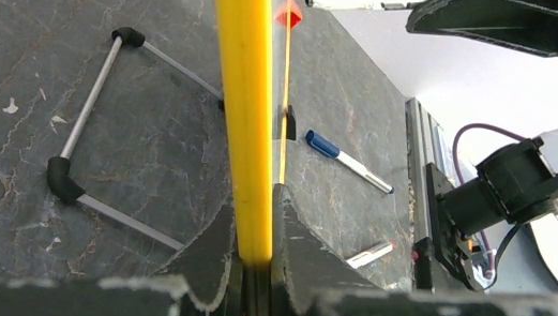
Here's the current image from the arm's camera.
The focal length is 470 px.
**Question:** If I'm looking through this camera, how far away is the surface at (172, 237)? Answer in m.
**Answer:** 0.272m

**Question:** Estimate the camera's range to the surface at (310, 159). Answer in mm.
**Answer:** 448mm

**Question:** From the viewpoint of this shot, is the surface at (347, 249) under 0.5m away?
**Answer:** Yes

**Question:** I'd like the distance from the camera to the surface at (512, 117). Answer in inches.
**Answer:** 34.0in

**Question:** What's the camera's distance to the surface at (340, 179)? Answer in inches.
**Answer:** 18.5in

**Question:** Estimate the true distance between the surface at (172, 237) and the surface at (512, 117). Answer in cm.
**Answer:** 78.1cm

